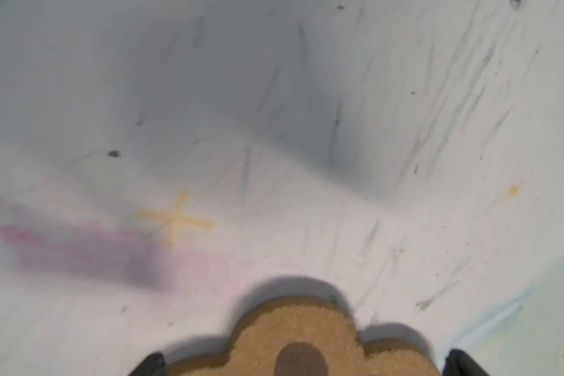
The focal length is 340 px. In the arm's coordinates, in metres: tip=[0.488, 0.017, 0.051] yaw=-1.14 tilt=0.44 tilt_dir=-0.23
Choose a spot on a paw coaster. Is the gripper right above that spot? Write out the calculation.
Paw coaster: at (303, 368)
Going straight down, the gripper lands at: (284, 299)
Error right in the picture ~ 0.007 m
Error up in the picture ~ -0.026 m
Picture right, in the arm's axes = (cos(yaw), sin(yaw)) = (cos(-1.14), sin(-1.14)) = (0.418, -0.909)
Picture up, in the arm's axes = (-sin(yaw), cos(yaw)) = (0.909, 0.418)
Move = error right * picture right + error up * picture up = 0.007 * (0.418, -0.909) + (-0.026) * (0.909, 0.418) = (-0.021, -0.017) m
Target = tip + move = (0.488, 0.017) + (-0.021, -0.017) = (0.467, 0.000) m
Distance to move = sqrt((-0.021)**2 + (-0.017)**2) = 0.027 m
Lined up (within 0.02 m)? 0.027 >= 0.02, so no
